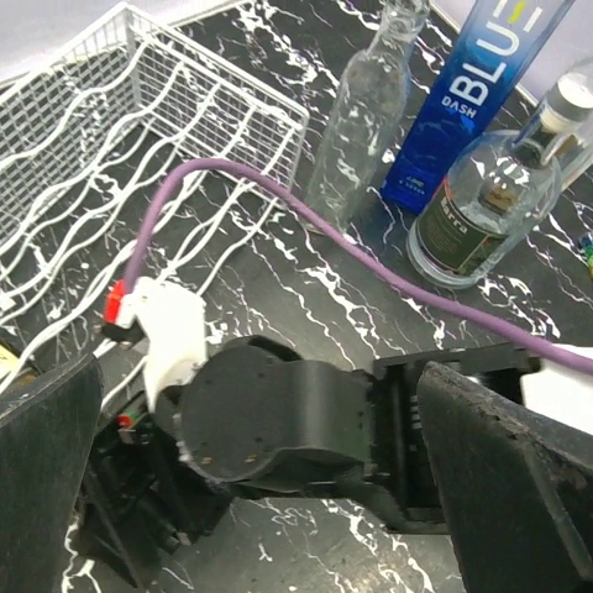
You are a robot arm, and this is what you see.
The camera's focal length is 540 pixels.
Prompt: If this photo were printed on thin paper, held up to a light and viewed from the back, on which side would the tall blue bottle at (x=508, y=27) be: left or right?
Response: Left.

Prompt: If one arm comes in from the left edge of the photo and another from the right, which arm is nearer to the tall blue bottle at (x=508, y=27), right or left?
Response: Right.

